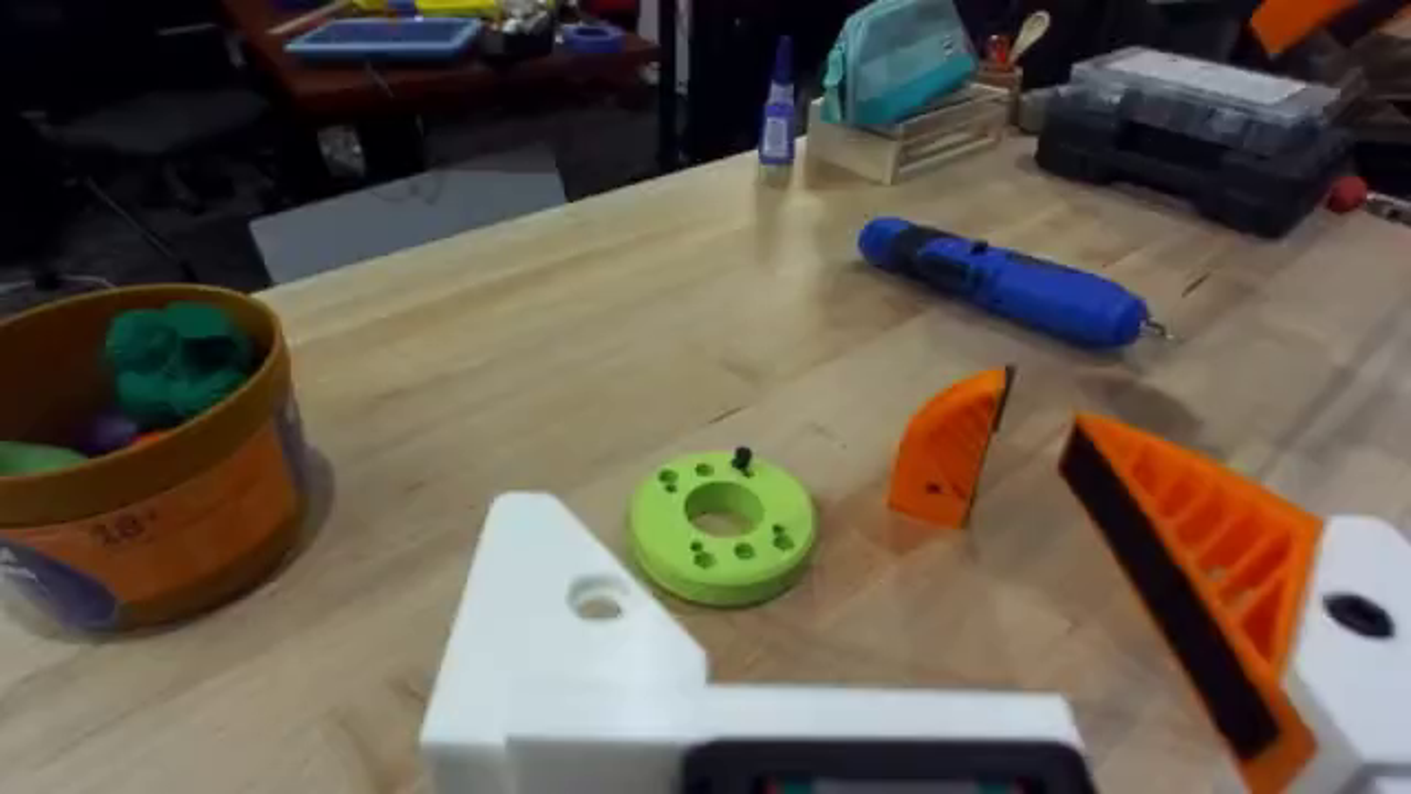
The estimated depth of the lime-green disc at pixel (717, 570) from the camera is 35.4 centimeters.
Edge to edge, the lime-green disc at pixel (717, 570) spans 8.5 centimeters.
